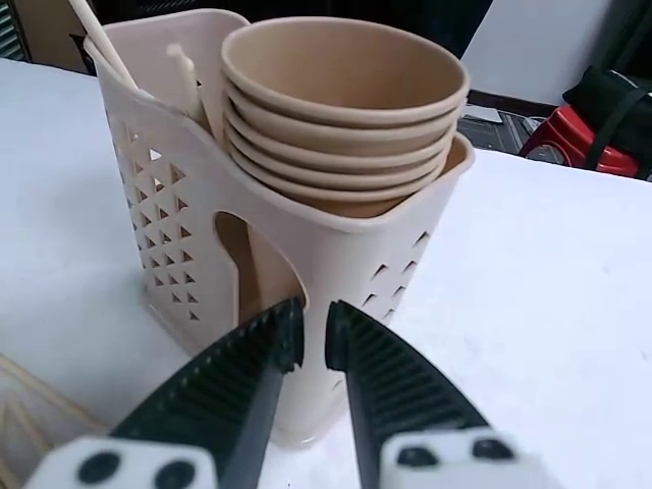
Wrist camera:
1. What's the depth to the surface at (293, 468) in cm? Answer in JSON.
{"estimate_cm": 22.7}
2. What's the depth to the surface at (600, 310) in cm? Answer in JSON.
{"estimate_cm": 33.3}
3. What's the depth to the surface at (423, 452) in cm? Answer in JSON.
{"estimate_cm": 7.7}
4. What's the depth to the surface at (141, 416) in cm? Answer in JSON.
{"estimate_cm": 8.6}
